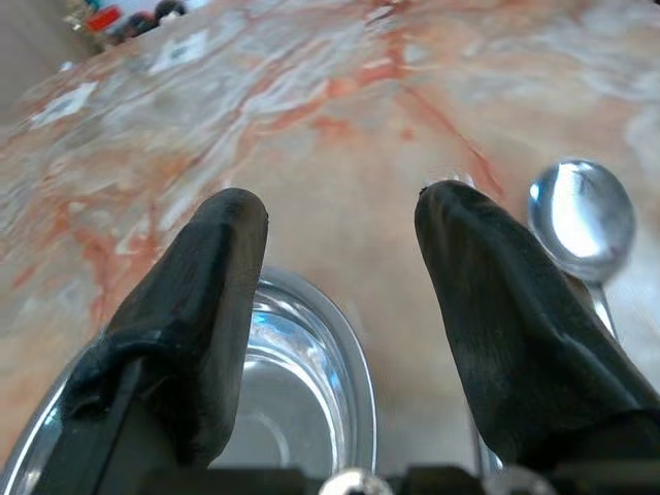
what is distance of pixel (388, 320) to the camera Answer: Roughly 18.7 centimetres from the viewpoint.
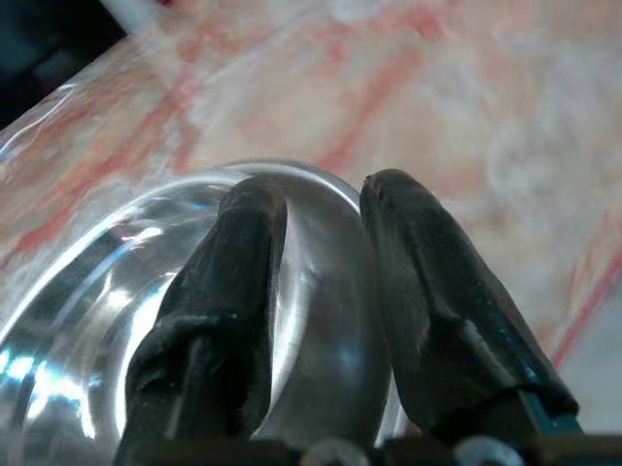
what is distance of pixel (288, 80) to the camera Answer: Roughly 34.7 centimetres from the viewpoint.
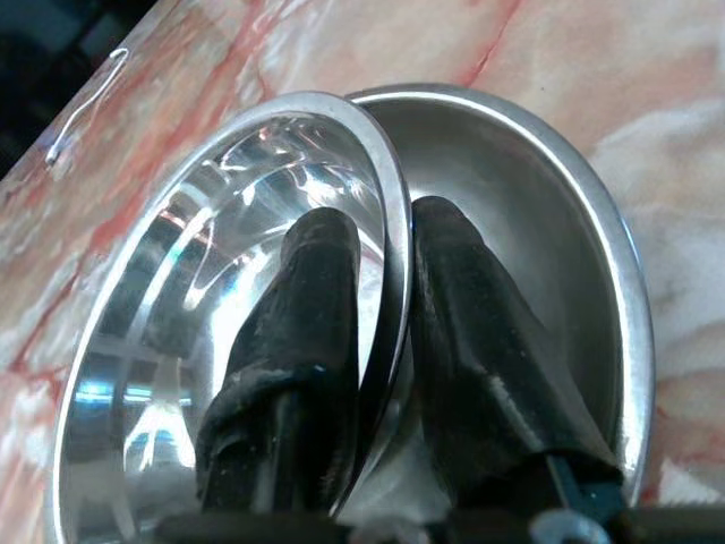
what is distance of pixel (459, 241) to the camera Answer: Roughly 7.5 centimetres from the viewpoint.
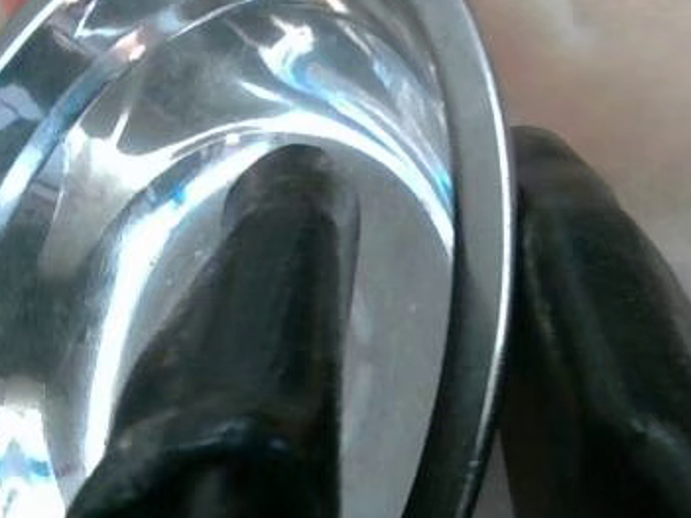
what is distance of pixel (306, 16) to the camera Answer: Roughly 13.7 centimetres from the viewpoint.
